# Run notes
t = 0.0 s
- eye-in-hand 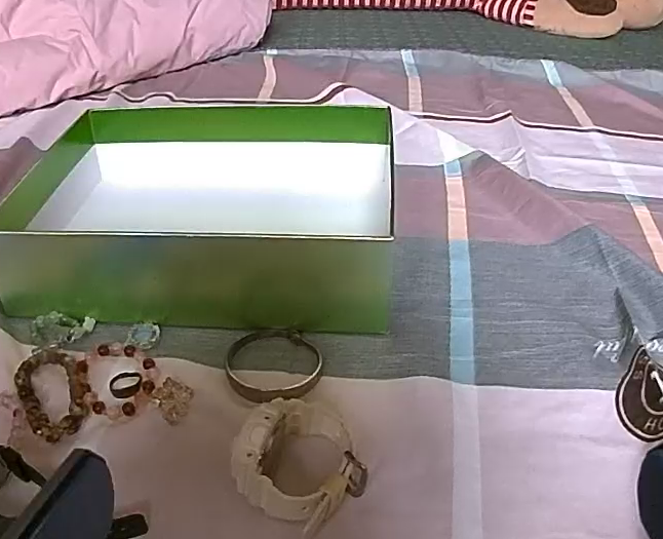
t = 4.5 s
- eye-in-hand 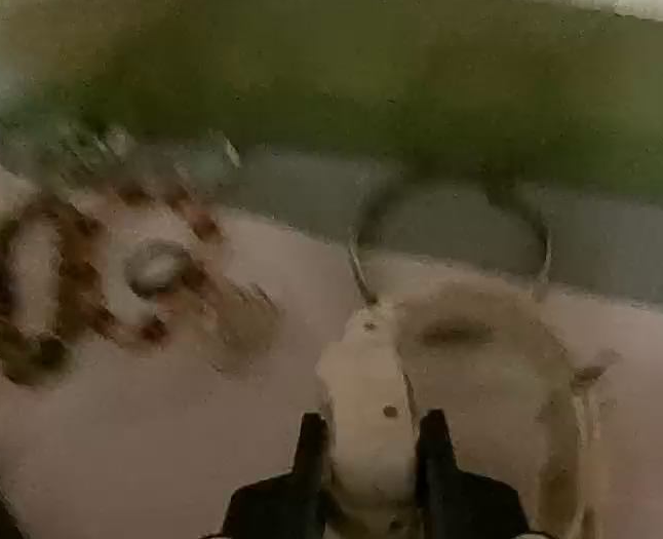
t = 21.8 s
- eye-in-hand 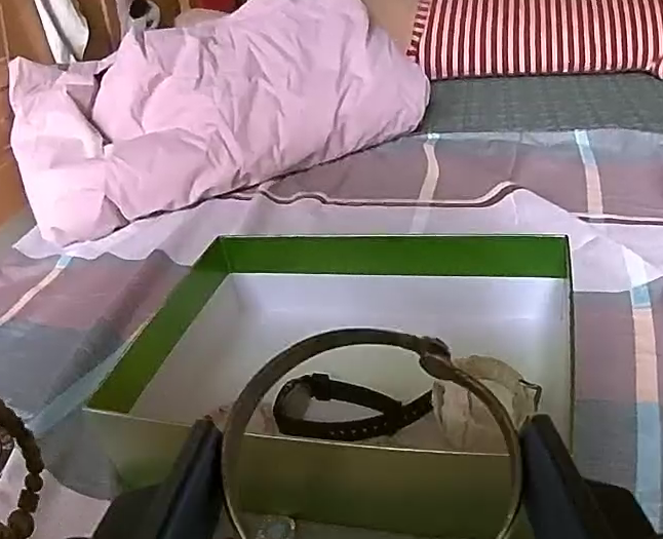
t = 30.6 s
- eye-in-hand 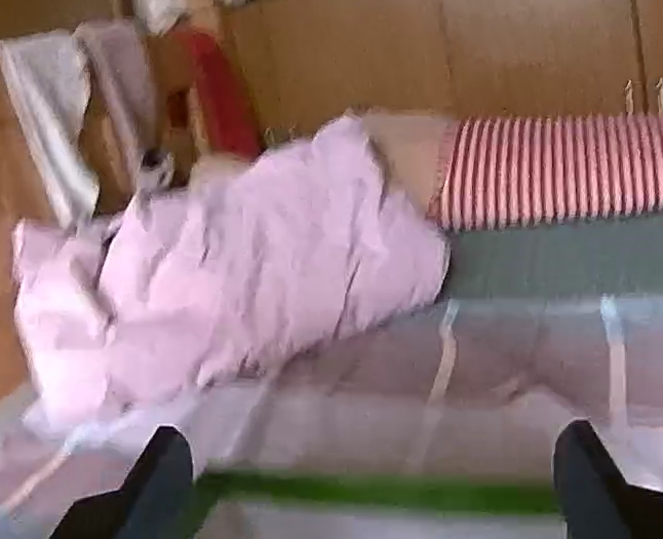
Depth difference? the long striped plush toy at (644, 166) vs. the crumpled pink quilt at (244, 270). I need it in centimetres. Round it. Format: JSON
{"result_cm": 17}
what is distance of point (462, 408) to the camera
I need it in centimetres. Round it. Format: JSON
{"result_cm": 59}
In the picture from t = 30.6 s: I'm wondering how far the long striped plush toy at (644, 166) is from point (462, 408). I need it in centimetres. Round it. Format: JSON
{"result_cm": 58}
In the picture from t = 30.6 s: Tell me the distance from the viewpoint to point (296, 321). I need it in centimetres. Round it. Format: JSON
{"result_cm": 72}
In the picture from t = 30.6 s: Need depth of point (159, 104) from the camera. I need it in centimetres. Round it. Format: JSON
{"result_cm": 106}
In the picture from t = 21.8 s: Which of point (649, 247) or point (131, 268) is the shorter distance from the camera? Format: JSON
{"result": "point (649, 247)"}
